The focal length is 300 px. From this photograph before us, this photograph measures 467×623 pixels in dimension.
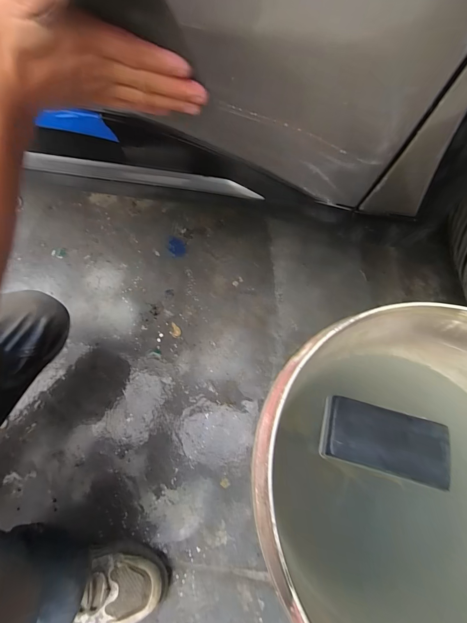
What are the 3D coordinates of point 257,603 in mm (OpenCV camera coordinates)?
(37, 461, 469)

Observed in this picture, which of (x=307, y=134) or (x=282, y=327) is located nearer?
(x=307, y=134)

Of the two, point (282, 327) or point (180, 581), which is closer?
point (180, 581)

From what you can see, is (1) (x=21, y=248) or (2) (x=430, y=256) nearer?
(2) (x=430, y=256)

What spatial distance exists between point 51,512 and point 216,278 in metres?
0.553

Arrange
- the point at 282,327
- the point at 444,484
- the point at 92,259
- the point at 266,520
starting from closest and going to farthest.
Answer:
the point at 266,520, the point at 444,484, the point at 282,327, the point at 92,259

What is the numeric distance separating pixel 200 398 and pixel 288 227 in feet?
1.595

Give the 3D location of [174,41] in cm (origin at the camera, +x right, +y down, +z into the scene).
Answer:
(-4.7, -21.5, 23.7)

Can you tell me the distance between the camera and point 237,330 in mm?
666

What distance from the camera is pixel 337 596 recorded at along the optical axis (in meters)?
0.305

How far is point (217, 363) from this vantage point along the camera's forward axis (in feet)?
2.089

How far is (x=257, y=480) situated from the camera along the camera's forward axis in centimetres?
24.6

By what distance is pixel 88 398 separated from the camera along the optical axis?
60.7cm

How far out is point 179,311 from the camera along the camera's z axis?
0.690 m

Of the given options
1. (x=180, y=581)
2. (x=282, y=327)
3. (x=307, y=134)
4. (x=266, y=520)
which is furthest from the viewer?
(x=282, y=327)

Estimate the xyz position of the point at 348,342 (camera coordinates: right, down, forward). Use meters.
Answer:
(0.129, 0.035, 0.334)

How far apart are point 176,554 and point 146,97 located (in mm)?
645

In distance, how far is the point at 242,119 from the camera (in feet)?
0.951

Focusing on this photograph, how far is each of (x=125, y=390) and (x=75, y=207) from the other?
0.560m

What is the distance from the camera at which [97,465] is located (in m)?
0.558

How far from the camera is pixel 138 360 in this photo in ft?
2.102

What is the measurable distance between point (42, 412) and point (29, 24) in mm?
608

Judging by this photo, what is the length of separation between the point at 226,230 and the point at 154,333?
12.92 inches
